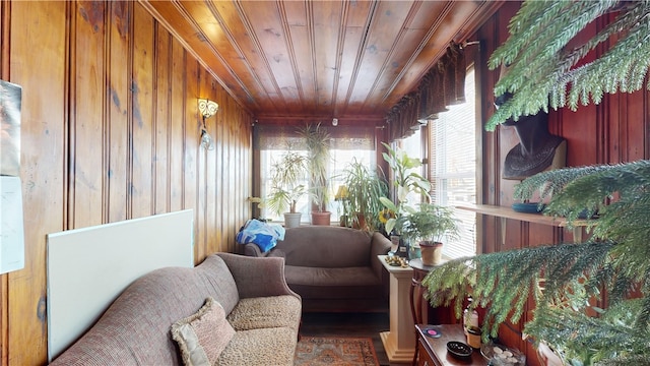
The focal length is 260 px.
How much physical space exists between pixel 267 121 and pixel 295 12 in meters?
2.60

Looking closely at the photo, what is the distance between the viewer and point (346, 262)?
10.9ft

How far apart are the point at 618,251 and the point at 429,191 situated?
245 centimetres

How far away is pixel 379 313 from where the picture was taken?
9.79 ft

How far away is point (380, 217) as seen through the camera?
10.4ft

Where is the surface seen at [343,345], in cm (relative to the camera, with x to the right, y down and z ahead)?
(18, 151, 238)

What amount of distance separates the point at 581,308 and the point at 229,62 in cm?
265

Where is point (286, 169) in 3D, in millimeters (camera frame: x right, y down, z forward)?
(-571, -206, 3826)

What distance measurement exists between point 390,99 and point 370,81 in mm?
678

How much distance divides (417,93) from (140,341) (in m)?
2.81

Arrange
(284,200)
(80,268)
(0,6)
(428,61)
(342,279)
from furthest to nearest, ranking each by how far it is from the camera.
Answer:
(284,200) → (342,279) → (428,61) → (80,268) → (0,6)

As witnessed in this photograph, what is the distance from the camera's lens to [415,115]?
8.73 feet

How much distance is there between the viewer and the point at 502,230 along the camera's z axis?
145cm

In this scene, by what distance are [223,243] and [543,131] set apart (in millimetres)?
2943

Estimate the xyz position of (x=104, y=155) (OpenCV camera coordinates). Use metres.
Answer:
(-1.15, -0.15, 1.33)

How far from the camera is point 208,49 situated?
2.10m

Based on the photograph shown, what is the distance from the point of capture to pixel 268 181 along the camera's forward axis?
4121 millimetres

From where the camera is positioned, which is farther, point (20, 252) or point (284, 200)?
point (284, 200)

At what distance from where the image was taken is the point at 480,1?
1478 mm

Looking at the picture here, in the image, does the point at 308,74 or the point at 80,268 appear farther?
the point at 308,74

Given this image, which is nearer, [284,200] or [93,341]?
[93,341]

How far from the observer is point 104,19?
133 cm

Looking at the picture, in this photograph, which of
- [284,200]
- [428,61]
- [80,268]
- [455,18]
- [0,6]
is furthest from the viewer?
[284,200]
